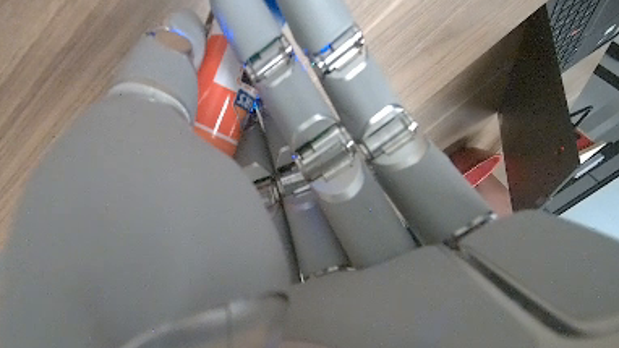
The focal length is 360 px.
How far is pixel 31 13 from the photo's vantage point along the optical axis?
0.141 m

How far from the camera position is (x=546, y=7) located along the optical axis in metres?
0.532

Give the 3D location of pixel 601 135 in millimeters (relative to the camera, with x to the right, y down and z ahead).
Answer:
(1261, -157, 1911)

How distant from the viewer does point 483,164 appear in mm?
826

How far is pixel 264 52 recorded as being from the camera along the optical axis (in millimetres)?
110

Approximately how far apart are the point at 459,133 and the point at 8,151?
74.1 centimetres

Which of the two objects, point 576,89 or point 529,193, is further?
point 576,89

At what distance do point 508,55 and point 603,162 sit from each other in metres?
1.463

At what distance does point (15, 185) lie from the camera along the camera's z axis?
19.2cm

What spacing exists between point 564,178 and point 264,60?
481 millimetres

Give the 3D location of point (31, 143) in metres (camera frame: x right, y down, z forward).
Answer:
(-0.161, -0.017, 0.181)

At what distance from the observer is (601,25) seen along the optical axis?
70.5 centimetres

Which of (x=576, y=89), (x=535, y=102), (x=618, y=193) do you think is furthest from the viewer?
(x=618, y=193)

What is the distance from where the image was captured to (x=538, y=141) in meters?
0.568

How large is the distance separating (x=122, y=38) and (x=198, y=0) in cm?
4.5

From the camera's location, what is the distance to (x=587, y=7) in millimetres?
613

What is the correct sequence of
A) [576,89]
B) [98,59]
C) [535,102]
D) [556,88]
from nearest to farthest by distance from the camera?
[98,59] → [556,88] → [535,102] → [576,89]

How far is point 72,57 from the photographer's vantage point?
0.164 meters

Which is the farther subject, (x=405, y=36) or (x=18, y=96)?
(x=405, y=36)

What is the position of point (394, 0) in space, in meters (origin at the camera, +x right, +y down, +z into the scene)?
(0.059, -0.117, 0.286)

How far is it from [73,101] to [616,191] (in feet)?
6.600

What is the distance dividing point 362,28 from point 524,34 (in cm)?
37.9

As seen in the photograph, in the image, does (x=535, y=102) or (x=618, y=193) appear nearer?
(x=535, y=102)
